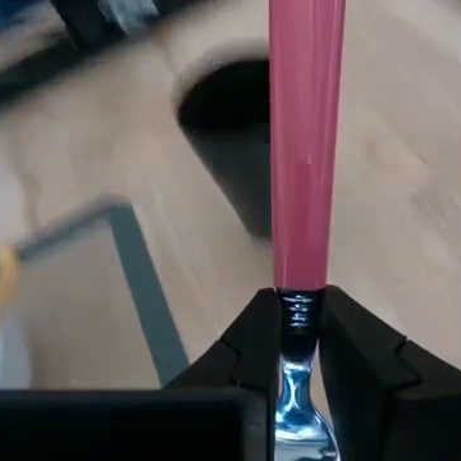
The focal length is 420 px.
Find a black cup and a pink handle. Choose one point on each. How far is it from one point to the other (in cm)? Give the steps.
Black cup: at (223, 114), depth ≈ 26.5 cm
Pink handle: at (314, 49), depth ≈ 8.7 cm
Difference in the image plane ≈ 4.9 cm
Depth difference = 26.5 - 8.7 = 17.8 cm
Straight-line distance = sqrt(difference in the image plane^2 + depth difference^2) = sqrt(4.9^2 + 17.8^2) = 18.5 cm
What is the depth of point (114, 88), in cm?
48.2
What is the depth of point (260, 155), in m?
0.232
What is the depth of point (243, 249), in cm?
33.7
